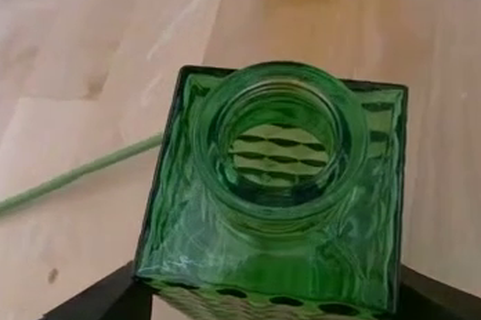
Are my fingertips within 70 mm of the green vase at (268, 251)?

yep

